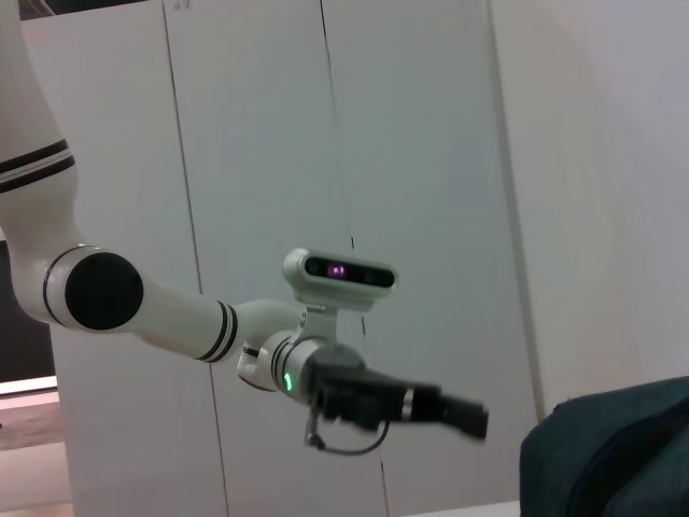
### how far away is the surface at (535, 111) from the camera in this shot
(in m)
1.299 metres

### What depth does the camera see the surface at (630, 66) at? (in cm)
94.6 centimetres

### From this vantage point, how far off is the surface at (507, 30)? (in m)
1.375 metres

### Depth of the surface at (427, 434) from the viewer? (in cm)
149.5 centimetres

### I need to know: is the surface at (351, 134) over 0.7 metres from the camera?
Yes

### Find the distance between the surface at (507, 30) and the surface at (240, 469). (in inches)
44.5 inches

